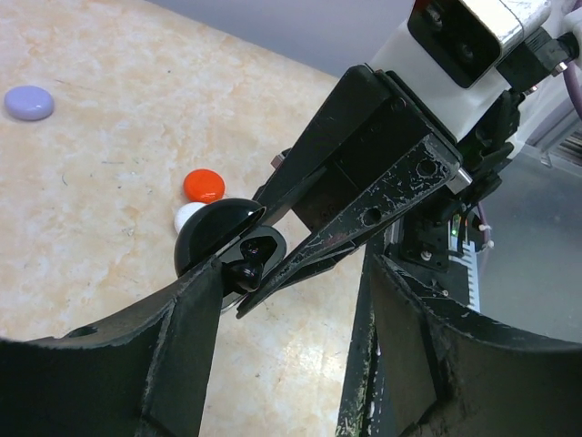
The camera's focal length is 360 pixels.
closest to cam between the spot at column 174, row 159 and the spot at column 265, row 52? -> spot at column 174, row 159
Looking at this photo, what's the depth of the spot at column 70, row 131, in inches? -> 17.2
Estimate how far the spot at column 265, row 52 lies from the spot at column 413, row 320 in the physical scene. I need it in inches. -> 25.9
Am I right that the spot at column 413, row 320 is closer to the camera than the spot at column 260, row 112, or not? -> yep
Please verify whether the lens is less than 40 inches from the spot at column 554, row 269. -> yep
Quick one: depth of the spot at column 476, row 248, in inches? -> 20.0
